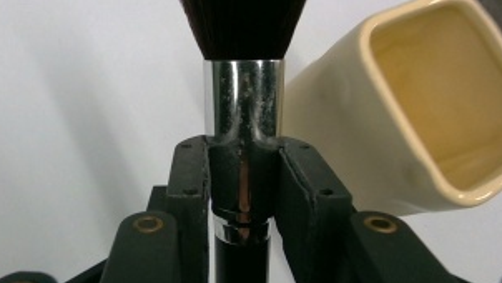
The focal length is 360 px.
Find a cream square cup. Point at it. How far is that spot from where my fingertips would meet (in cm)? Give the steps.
Where the fingertips would meet: pixel (239, 165), depth ≈ 11.2 cm
Cream square cup: pixel (414, 107), depth ≈ 20.1 cm
Forward = object depth - fingertip depth = 20.1 - 11.2 = 8.9 cm
Right of the fingertips ≈ 10.6 cm
Down from the fingertips ≈ -2.7 cm
Total distance = √(forward² + right² + down²) = √(8.9² + 10.6² + (-2.7)²) = 14.1 cm
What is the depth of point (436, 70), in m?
0.184
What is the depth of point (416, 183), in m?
0.132
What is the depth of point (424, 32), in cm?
17.5
